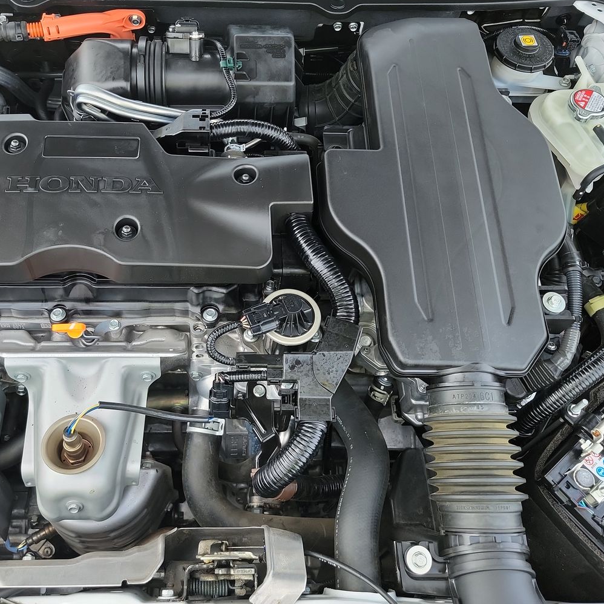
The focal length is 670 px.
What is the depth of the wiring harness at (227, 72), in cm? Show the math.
Edges: (216, 39), (217, 119)
Physical size ≈ 8.8 cm
Size in the image = √((217 - 216)² + (119 - 39)²) = 80 px
Depth = focal length × physical size / size in the image = 670 × 8.8 / 80 = 73.7 cm
